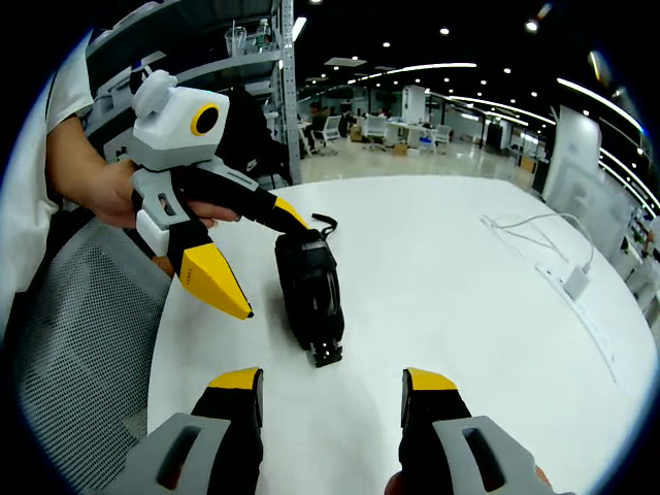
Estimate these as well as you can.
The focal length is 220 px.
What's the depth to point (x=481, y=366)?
About 15.7 cm.
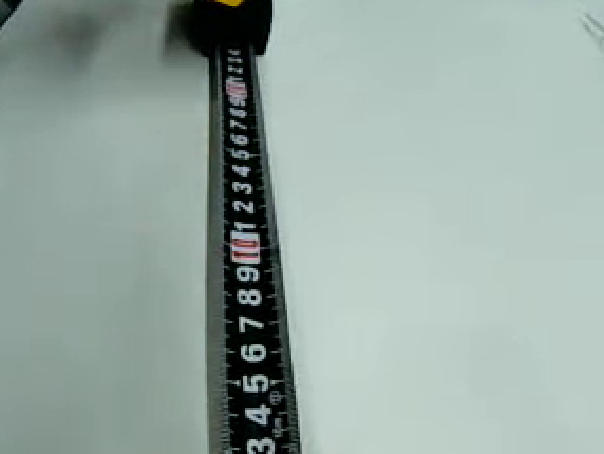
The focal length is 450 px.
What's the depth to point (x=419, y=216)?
About 18.1 cm.
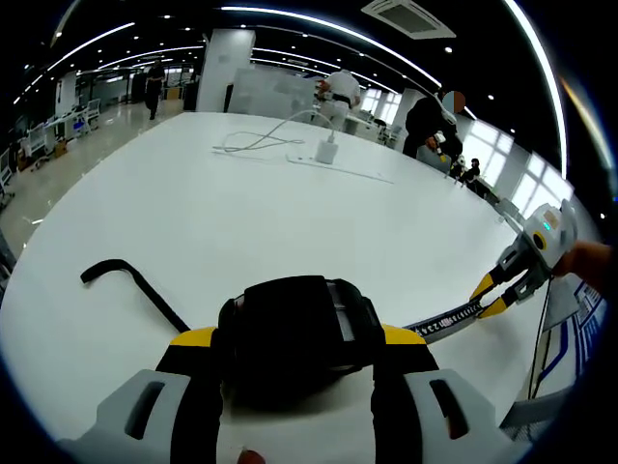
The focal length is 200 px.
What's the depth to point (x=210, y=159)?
About 34.8 cm.
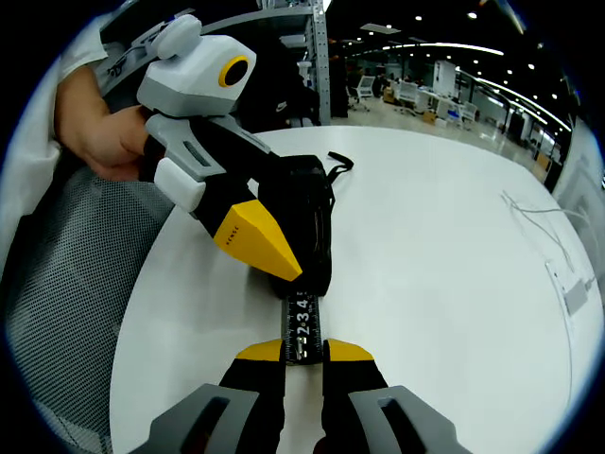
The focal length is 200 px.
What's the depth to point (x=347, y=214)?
About 22.4 cm.
